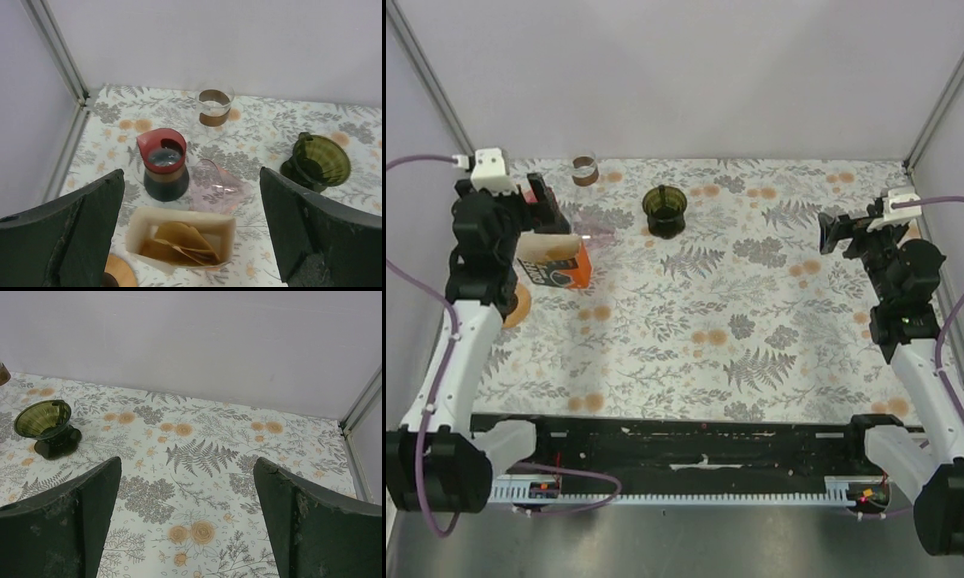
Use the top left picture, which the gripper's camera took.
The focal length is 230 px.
What distance separates the surface at [220, 38] from the camera, in cm? Number only.
48.7
the depth at the surface at [251, 179], in cm? Number only.
48.3
Measure the straight-line distance from the surface at [251, 179] to the surface at [64, 273]. I need it in cm. Number only.
43.5
need distance the surface at [160, 84] to the surface at [351, 254]
I need it in cm. Number only.
58.4
